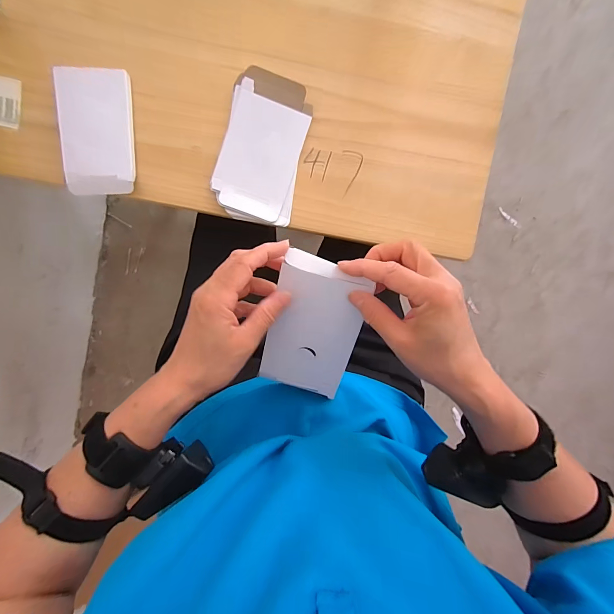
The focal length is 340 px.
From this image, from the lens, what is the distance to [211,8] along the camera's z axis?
1.481ft

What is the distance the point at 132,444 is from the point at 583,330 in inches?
49.27

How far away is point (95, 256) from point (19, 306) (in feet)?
0.83

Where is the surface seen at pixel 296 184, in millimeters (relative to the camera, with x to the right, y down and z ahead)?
(-15, -172, 472)

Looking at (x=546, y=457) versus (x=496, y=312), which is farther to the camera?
(x=496, y=312)

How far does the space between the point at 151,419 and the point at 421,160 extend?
46.9 centimetres

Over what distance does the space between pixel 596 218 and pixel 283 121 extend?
1.06 metres

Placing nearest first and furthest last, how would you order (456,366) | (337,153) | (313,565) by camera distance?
(313,565) → (456,366) → (337,153)

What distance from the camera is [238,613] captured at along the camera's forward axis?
180 mm

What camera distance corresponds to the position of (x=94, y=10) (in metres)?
0.42

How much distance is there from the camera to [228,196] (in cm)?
45.1

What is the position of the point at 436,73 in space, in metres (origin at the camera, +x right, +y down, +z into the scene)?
(0.185, -0.333, 0.480)

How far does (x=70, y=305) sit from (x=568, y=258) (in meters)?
1.37

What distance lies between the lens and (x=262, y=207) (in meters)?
0.46

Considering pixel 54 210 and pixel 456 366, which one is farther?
pixel 54 210

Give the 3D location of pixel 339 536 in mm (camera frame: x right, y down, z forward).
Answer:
(22, 154, 226)

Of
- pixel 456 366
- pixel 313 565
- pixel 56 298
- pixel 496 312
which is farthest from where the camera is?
pixel 496 312

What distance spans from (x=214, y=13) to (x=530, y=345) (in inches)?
43.41

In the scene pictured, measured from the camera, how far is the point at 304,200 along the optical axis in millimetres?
476

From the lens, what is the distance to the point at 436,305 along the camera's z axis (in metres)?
0.24

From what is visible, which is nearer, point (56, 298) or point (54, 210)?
point (54, 210)

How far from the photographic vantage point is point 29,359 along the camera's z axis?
693 millimetres

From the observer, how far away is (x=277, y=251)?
0.29 m
